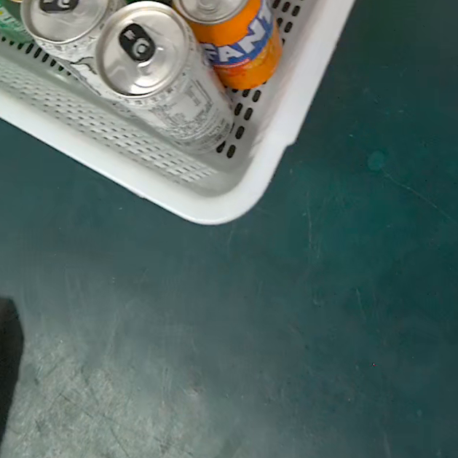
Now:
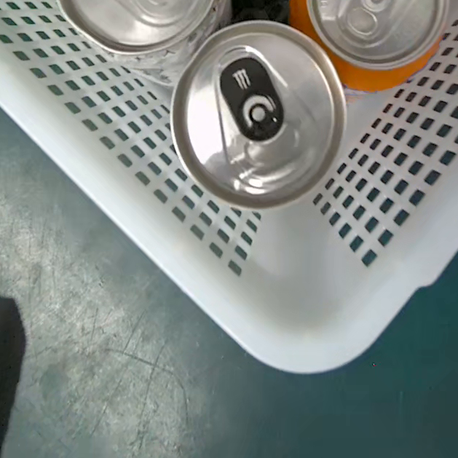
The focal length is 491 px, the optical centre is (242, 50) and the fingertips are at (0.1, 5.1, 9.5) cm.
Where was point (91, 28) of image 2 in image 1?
[46, 37]
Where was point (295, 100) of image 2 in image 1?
[160, 37]
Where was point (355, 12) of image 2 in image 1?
out of view
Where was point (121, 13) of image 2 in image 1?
[61, 26]
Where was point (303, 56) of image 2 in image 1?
[161, 15]
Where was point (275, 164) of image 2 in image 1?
[155, 70]
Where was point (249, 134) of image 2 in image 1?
[138, 59]
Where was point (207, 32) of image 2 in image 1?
[113, 25]
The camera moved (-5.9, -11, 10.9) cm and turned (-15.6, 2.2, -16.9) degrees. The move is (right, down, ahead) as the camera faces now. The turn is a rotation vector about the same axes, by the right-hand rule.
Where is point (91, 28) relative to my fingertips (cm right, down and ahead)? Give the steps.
In image 1: (46, 37)
Lens distortion: small
Corrected for the turn = (46, 37) rotated by (15.6, -2.2, 16.9) degrees = (45, -166)
Parallax in y = -166 - 28 = -194 px
Pixels from centre = -166 - 50 = -216 px
Depth = (focal length * move down - pixels from centre * move ahead) / parallax = (491 * (-11) - (-216) * 10.9) / (-194) = (-5401 - (-2354.4)) / (-194) = -3046.6 / (-194) = 15.7 cm
Right of the camera = (x - centre x) * depth / focal length = (91 - 242) * 15.7 / 491 = -4.8 cm
Down from the camera = (y - centre y) * depth / focal length = (28 - 50) * 15.7 / 491 = -0.7 cm
From the fingertips = (right, down, depth) - fingertips = (-4.8, -0.7, 15.7) - (0.1, 5.1, 9.5) = (-4.9, -5.8, 6.2) cm
Would the fingertips close on that exact spot? no
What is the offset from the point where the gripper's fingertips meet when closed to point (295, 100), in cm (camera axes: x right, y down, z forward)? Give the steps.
In image 1: (160, 37)
Lens distortion: small
Corrected for the turn = (160, 37) rotated by (15.6, -2.2, 16.9) degrees = (164, -128)
Parallax in y = -128 - 100 = -228 px
Pixels from centre = -128 - 50 = -178 px
Depth = (focal length * move down - pixels from centre * move ahead) / parallax = (491 * (-11) - (-178) * 10.9) / (-228) = (-5401 - (-1940.2)) / (-228) = -3460.8 / (-228) = 15.2 cm
Right of the camera: about 1.6 cm
Down from the camera: about 1.4 cm
From the fingertips = (right, down, depth) - fingertips = (1.6, 1.4, 15.2) - (0.1, 5.1, 9.5) = (1.5, -3.7, 5.7) cm
Would the fingertips close on that exact spot? no
